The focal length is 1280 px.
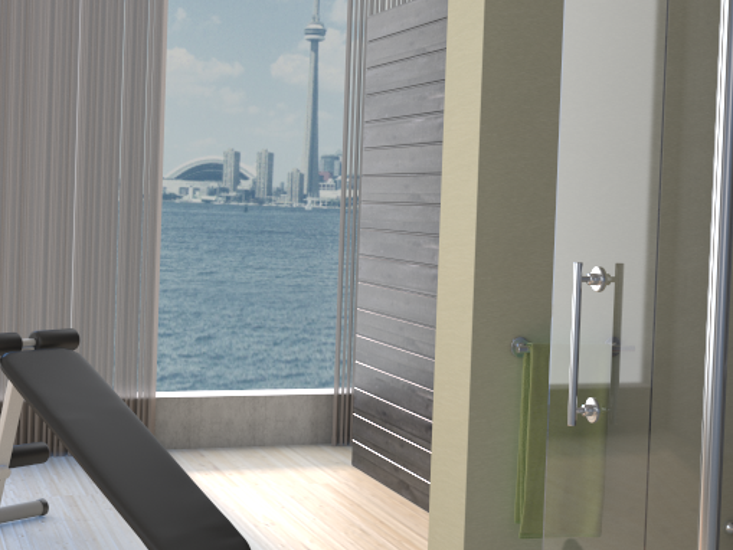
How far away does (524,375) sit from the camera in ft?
9.16

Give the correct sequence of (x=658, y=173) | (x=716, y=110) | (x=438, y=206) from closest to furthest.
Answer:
(x=716, y=110), (x=658, y=173), (x=438, y=206)

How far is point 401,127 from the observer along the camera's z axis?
18.4 ft

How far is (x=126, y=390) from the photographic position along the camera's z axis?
6223mm

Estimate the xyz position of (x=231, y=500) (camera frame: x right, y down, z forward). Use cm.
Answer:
(-56, 94, 537)

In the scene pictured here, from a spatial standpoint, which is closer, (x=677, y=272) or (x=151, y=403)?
(x=677, y=272)

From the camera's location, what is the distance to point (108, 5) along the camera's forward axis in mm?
6078

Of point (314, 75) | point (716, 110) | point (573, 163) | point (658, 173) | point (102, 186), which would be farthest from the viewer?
point (314, 75)

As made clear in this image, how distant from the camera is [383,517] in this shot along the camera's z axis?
5.15 meters

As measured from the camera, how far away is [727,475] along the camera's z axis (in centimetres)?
201

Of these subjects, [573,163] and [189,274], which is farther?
[189,274]

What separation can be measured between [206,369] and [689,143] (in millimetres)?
35182

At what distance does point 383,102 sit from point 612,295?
365 cm

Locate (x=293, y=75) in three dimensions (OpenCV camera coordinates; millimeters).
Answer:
(-2065, -5621, 35910)

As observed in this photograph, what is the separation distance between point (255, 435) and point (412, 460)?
1.35 meters

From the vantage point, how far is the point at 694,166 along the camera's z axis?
6.69ft

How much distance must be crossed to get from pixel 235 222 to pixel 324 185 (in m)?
2.80

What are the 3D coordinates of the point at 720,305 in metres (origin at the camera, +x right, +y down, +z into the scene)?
(0.55, 0.05, 1.98)

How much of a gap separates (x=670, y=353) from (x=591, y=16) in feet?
2.19

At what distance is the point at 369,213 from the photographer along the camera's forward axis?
5970 millimetres

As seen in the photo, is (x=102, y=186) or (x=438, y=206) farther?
(x=102, y=186)

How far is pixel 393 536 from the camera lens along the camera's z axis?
4.87 meters

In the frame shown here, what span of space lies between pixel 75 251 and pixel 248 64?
30638mm
